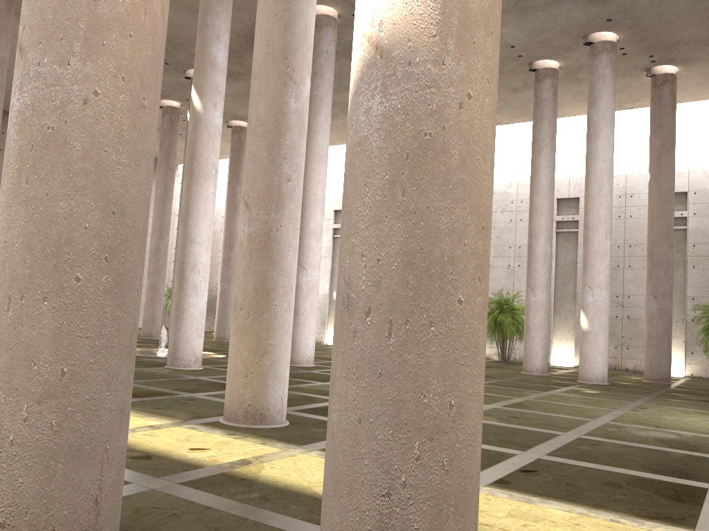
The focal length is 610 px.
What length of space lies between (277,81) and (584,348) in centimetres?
1356

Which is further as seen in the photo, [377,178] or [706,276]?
[706,276]

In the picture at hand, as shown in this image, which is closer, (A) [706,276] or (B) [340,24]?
(B) [340,24]

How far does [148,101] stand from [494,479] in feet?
14.5

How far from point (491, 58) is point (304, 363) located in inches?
581

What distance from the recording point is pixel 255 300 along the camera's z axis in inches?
302

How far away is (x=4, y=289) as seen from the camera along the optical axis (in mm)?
3197

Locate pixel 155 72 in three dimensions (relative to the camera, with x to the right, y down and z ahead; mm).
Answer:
(-1175, -1138, 3623)

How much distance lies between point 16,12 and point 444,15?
21.3 metres

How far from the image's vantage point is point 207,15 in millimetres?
14931

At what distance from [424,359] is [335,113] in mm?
25672

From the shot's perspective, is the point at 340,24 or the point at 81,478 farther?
the point at 340,24

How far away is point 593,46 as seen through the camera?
61.6 ft

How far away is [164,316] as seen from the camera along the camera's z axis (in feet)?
126

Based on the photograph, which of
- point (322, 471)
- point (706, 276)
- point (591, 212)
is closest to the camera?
point (322, 471)

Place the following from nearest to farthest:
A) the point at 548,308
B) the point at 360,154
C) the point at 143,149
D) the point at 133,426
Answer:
the point at 360,154 < the point at 143,149 < the point at 133,426 < the point at 548,308

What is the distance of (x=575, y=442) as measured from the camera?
792 centimetres

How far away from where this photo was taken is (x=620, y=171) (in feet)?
85.5

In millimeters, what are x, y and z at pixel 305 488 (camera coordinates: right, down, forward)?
(-398, 1821, 5008)

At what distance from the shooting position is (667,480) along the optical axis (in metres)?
6.15

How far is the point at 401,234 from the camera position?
2898mm

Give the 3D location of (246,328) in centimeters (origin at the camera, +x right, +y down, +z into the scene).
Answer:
(-134, 78, 766)

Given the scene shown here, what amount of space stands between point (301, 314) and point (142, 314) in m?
22.8
